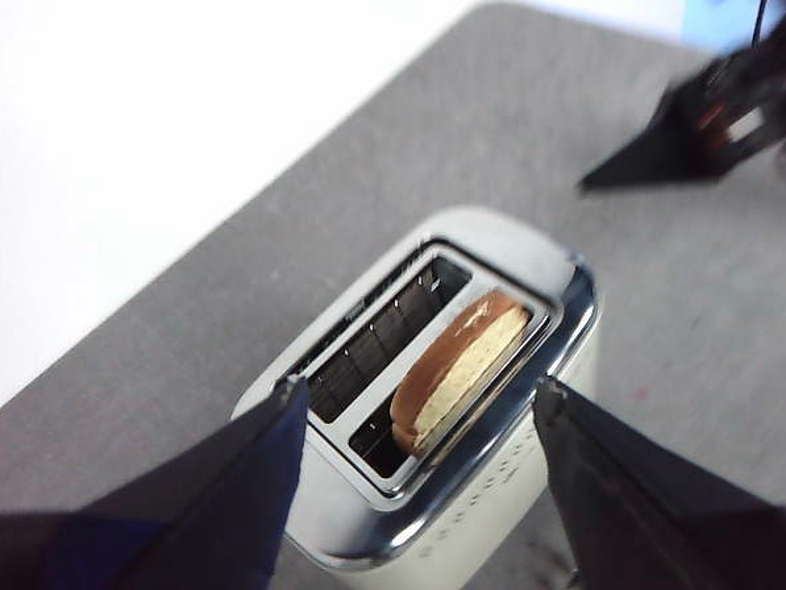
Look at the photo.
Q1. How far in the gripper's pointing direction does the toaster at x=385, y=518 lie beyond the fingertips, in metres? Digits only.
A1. 0.156

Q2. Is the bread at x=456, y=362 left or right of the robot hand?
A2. right

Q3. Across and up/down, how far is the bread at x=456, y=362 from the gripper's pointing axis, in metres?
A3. right by 0.017; down by 0.094

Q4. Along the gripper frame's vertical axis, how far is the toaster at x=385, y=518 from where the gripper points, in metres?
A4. down by 0.169

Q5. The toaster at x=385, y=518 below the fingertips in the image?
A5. yes

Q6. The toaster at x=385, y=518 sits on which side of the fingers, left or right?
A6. left

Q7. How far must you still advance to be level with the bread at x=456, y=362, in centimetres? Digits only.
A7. 19.4

